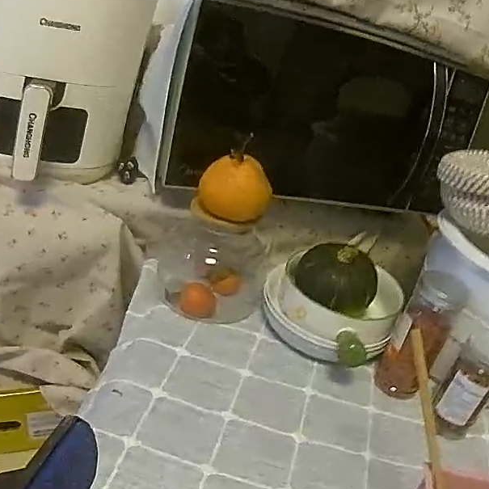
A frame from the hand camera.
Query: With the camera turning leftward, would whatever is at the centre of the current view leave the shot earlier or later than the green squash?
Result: Later
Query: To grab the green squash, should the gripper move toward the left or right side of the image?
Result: Right
